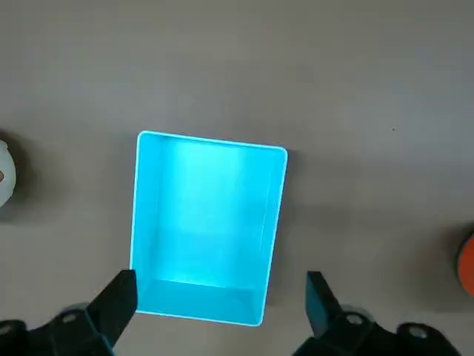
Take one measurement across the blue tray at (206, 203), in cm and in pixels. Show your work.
True size ≈ 32.8 cm
Opposite edges: (191, 318), (213, 139)
Size in the image = √((213 − 191)² + (318 − 139)²) = 180 px
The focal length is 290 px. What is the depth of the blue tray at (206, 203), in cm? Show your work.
Depth = focal length × true size ÷ size in the image = 290 × 32.8 ÷ 180 = 52.8 cm
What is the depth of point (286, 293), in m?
0.605
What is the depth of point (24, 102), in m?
0.545
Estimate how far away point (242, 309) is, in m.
0.537
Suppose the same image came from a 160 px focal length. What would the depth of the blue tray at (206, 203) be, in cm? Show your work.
Depth = focal length × true size ÷ size in the image = 160 × 32.8 ÷ 180 = 29.2 cm
